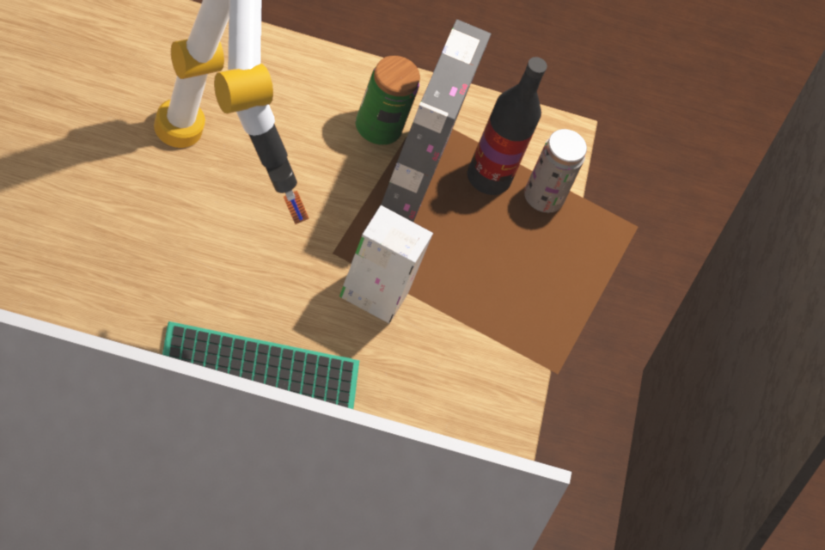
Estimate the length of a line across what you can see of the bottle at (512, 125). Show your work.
Physical span: about 7.4 cm
Edge pixels: (490, 116), (532, 134)
Span in pixels = sqrt((532 - 490)^2 + (134 - 116)^2) = 46 px
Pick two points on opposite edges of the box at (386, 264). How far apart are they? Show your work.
Physical span: about 9.8 cm
Edge pixels: (356, 250), (413, 278)
Span in pixels = sqrt((413 - 356)^2 + (278 - 250)^2) = 64 px
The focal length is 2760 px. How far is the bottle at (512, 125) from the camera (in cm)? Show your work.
Distance = focal length * physical span / span in pixels = 2760 * 7.4 / 46 = 444.0 cm
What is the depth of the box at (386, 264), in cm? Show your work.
Distance = focal length * physical span / span in pixels = 2760 * 9.8 / 64 = 422.6 cm
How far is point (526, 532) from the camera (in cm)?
404.9
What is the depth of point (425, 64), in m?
5.520
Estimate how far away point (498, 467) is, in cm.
392.4
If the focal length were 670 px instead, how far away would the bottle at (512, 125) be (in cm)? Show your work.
Distance = focal length * physical span / span in pixels = 670 * 7.4 / 46 = 107.8 cm
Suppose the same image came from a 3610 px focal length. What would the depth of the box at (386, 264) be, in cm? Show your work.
Distance = focal length * physical span / span in pixels = 3610 * 9.8 / 64 = 552.8 cm
